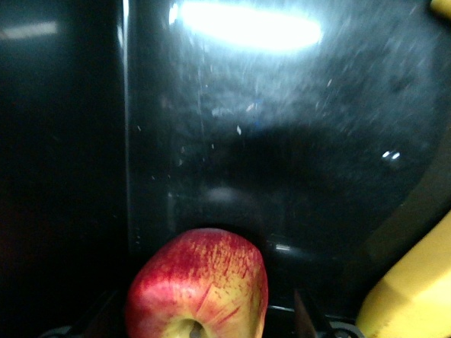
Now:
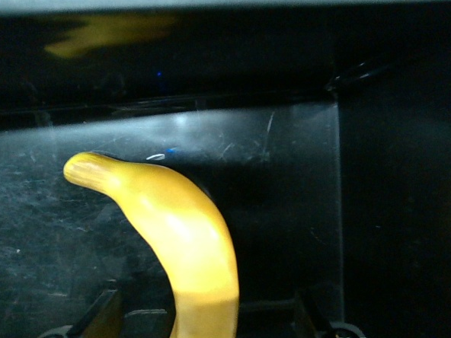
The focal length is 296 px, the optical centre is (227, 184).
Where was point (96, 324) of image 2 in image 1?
on the gripper
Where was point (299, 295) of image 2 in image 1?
on the gripper
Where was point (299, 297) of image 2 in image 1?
on the gripper
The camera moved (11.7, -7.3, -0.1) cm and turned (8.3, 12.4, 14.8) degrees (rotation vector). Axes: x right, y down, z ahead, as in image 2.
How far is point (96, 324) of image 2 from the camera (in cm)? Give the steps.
Match in image 1: it moves with the camera, so can't triangulate
Depth by eye ≈ 12.2 cm
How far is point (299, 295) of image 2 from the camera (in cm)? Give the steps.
Match in image 1: it moves with the camera, so can't triangulate
Depth by eye ≈ 14.0 cm
